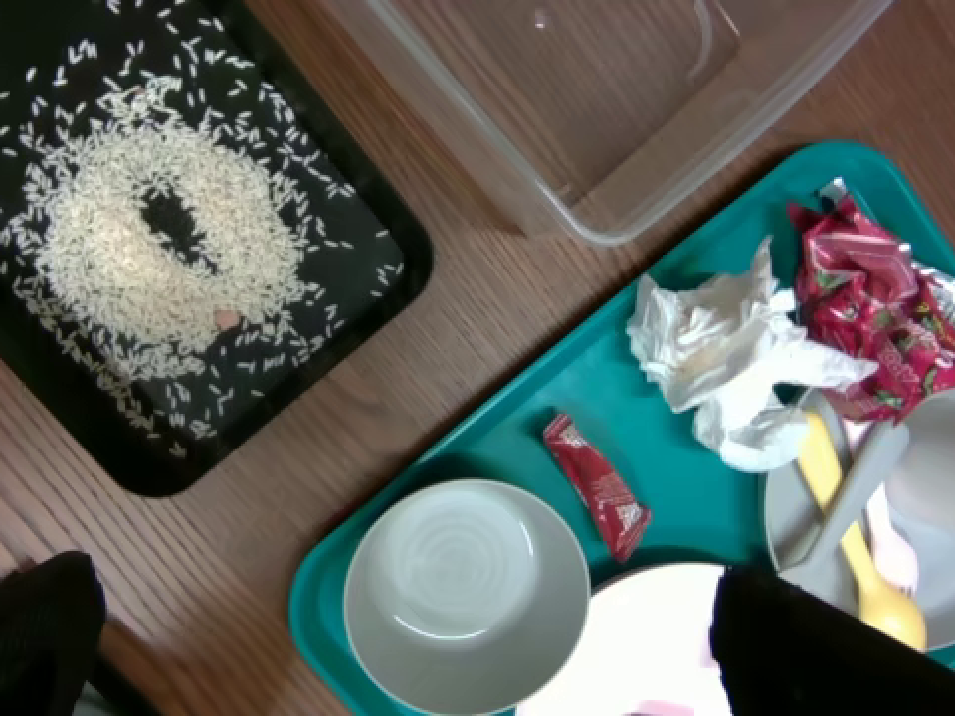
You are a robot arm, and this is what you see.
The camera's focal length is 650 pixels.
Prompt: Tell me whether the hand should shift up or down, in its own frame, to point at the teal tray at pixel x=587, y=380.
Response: Down.

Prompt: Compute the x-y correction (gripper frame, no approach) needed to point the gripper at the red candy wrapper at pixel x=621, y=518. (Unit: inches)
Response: Right 4 in and down 6 in.

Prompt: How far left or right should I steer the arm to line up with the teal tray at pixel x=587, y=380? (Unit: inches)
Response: Right 4 in.

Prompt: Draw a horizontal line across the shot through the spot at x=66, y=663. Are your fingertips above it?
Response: Yes.

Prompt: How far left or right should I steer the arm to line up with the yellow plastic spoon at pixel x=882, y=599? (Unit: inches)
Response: Right 10 in.

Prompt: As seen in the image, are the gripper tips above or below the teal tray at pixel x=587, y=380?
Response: Below.

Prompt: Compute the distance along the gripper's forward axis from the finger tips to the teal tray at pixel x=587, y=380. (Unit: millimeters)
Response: 243 mm.

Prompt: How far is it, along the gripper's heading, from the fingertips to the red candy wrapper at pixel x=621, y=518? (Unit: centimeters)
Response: 20 cm.

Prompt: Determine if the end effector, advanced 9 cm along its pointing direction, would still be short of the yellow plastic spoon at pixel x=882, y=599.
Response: Yes.

